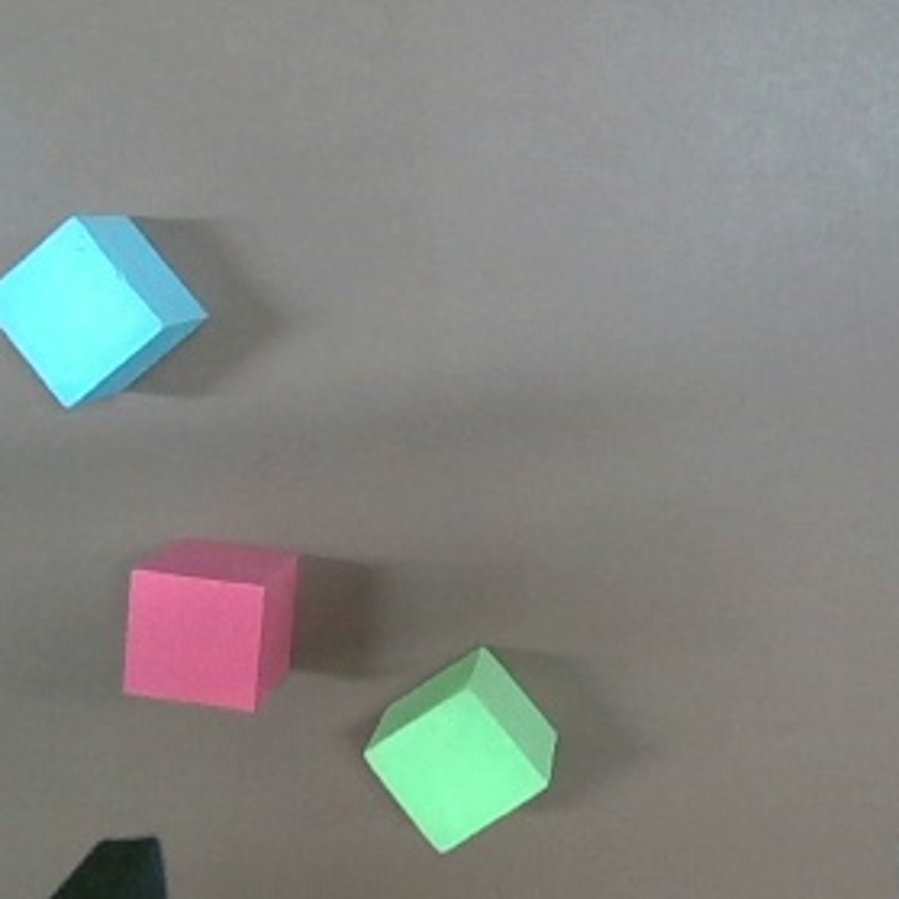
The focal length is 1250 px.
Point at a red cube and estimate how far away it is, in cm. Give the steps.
Position in the image: (207, 623)
Opposite edges: (128, 616), (294, 634)
Apparent span = √((294 − 128)² + (634 − 616)²) = 167 px
Physical span ≈ 7.6 cm
Distance = focal length × physical span / apparent span = 1250 × 7.6 / 167 = 56.9 cm
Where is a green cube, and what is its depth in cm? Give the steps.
Position in the image: (459, 749)
Opposite edges: (396, 804), (530, 698)
Apparent span = √((530 − 396)² + (804 − 698)²) = 171 px
Physical span ≈ 7.8 cm
Distance = focal length × physical span / apparent span = 1250 × 7.8 / 171 = 57.0 cm
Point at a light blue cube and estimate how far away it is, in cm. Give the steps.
Position in the image: (91, 310)
Opposite edges: (27, 361), (159, 253)
Apparent span = √((159 − 27)² + (361 − 253)²) = 171 px
Physical span ≈ 7.5 cm
Distance = focal length × physical span / apparent span = 1250 × 7.5 / 171 = 54.8 cm
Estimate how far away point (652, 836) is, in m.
0.622
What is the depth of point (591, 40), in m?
0.572
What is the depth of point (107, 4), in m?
0.577
